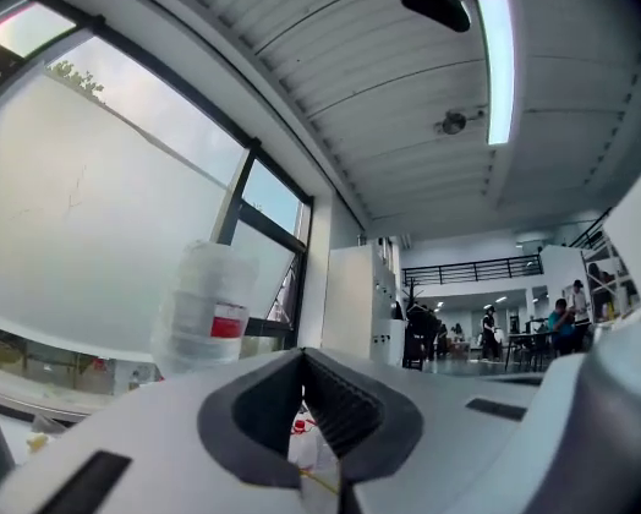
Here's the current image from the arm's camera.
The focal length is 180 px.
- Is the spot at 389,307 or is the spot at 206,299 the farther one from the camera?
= spot at 389,307
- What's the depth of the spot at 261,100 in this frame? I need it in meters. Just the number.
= 1.14
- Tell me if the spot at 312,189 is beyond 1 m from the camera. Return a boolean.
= true
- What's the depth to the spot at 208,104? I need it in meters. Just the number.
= 1.05
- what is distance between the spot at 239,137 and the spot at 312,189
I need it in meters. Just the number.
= 0.97
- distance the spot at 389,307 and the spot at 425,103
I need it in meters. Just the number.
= 1.98
